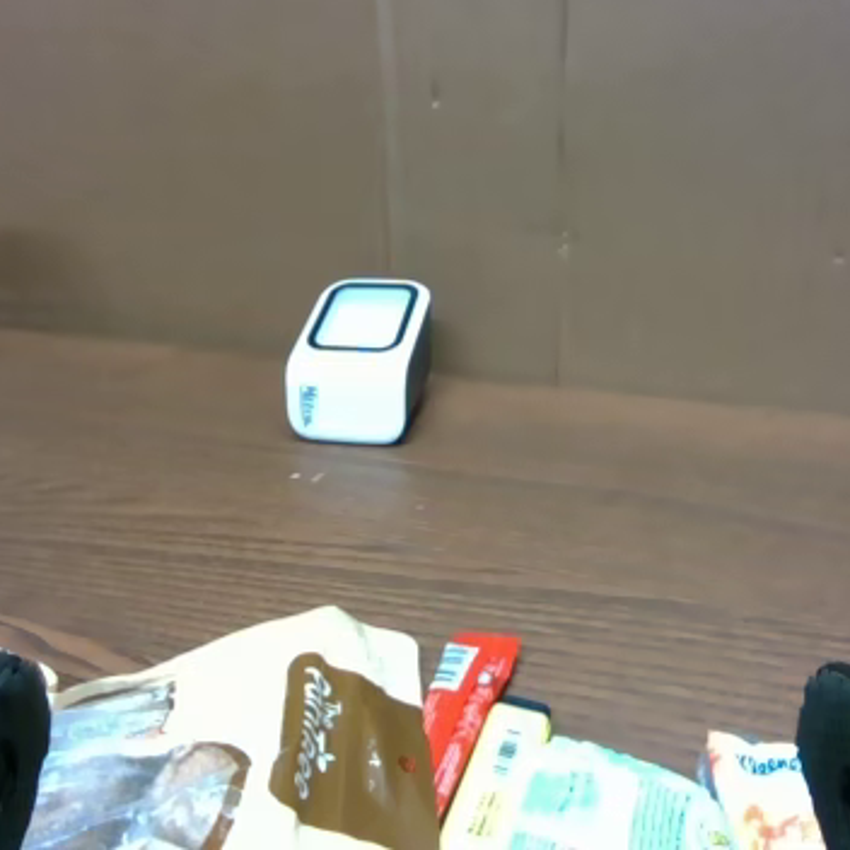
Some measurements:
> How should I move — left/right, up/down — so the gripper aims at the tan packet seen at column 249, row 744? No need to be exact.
Shift it 0.06 meters to the left and 0.15 meters down.
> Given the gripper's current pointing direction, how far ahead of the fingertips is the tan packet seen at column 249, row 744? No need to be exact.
0.13 meters ahead.
